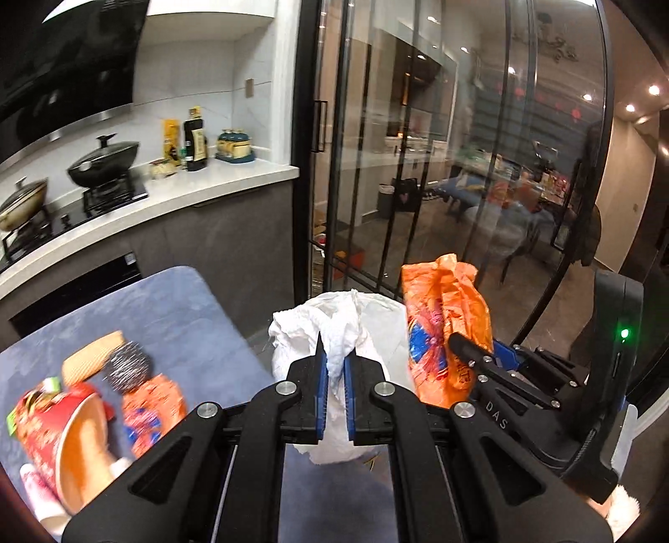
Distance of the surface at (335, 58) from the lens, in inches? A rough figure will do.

Somewhere near 27in.

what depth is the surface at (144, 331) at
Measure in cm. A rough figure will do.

32cm or so.

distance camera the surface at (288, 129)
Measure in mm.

Depth: 873mm.

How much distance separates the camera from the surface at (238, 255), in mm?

918mm or so.

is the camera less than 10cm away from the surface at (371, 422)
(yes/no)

Yes.

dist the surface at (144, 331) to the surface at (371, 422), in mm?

About 412mm apart.

